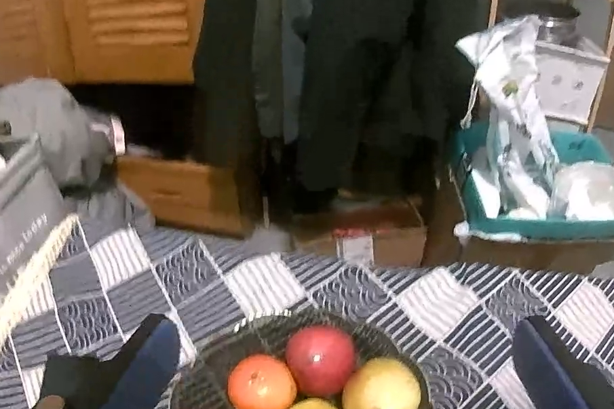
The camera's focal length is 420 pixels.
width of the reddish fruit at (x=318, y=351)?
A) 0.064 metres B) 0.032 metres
A
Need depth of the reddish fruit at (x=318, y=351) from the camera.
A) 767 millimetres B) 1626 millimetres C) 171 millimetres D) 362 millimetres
D
